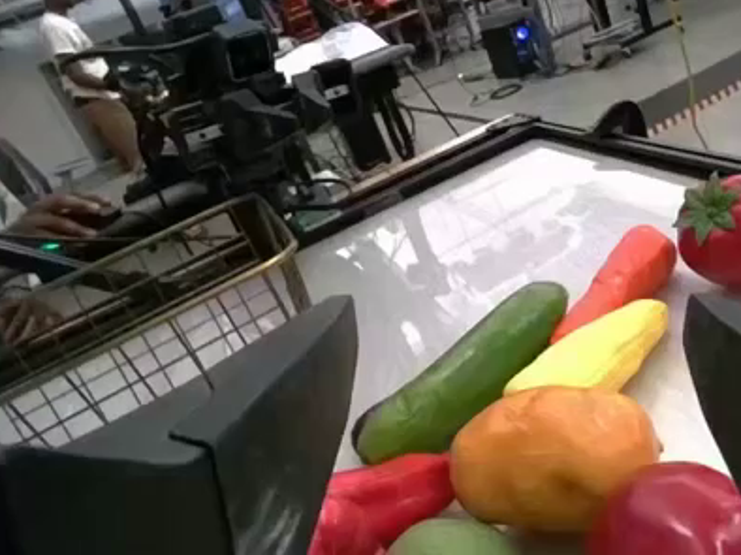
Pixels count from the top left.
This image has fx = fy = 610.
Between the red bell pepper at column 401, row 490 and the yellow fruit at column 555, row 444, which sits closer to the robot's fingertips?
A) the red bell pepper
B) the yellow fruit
B
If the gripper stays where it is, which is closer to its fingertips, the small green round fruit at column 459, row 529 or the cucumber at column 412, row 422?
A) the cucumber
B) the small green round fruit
B
